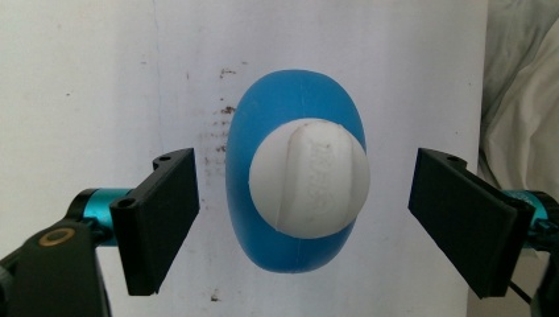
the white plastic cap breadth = 3.2 cm
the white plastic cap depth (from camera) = 6.7 cm
